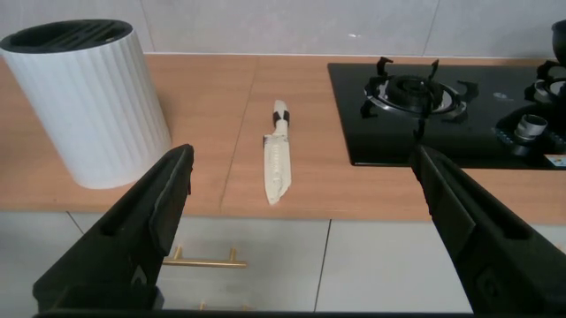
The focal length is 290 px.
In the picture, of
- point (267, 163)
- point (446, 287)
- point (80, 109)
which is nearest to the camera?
point (80, 109)

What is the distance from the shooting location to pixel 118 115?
36.7 cm

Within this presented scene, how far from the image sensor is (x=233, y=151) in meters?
0.496

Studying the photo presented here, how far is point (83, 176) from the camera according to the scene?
0.398 meters

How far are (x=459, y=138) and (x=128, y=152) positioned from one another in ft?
1.816

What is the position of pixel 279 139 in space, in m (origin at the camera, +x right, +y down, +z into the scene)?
(-0.001, -0.033, 0.501)

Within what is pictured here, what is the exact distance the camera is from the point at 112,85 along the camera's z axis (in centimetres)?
34.8

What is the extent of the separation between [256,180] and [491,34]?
84.5 centimetres

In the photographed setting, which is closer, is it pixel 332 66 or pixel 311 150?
pixel 311 150

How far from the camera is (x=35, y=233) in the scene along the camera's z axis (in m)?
0.455

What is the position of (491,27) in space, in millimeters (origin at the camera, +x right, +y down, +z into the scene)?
(599, -371, 810)

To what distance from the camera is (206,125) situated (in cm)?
55.5

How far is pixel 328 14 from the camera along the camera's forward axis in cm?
79.1

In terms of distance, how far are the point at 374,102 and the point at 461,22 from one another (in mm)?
441

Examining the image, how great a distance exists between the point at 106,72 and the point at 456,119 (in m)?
0.606

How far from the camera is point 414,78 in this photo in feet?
2.187

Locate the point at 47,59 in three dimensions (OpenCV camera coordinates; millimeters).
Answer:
(-243, -103, 298)

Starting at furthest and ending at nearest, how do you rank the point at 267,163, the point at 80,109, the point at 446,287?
the point at 446,287, the point at 267,163, the point at 80,109

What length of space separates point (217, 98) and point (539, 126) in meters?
0.610

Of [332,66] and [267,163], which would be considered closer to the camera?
[267,163]

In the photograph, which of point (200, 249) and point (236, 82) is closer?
point (200, 249)

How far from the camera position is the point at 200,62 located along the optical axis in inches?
31.53

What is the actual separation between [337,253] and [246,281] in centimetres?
21.0
